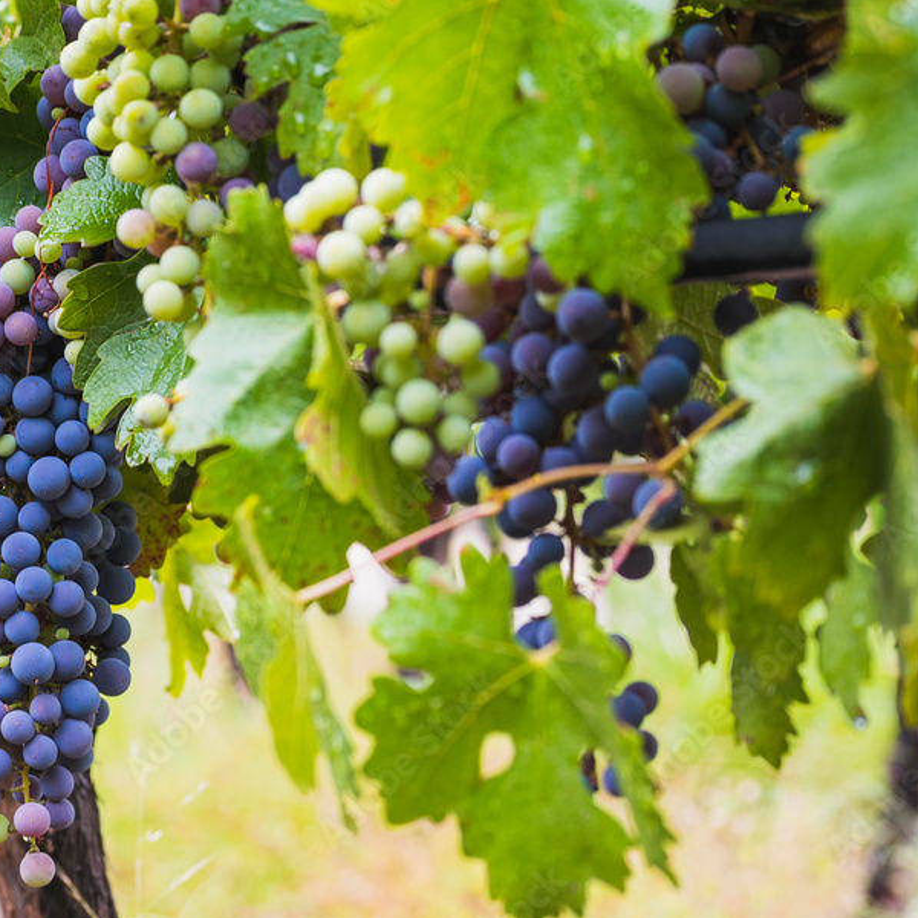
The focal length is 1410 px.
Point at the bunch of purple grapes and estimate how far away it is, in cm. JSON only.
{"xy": [37, 562], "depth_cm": 48.1}
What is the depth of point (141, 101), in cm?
40.5
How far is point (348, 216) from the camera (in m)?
0.37
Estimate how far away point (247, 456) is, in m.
0.38
